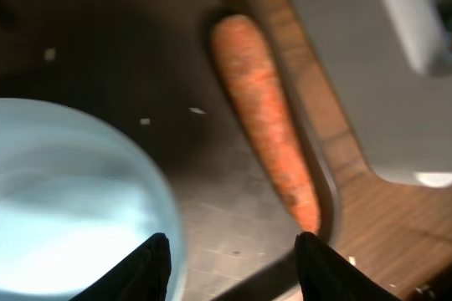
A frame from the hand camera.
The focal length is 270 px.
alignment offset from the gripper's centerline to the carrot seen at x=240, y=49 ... 0.6 centimeters to the right and 5.8 centimeters up
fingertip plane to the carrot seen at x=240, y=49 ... 6.7 centimeters
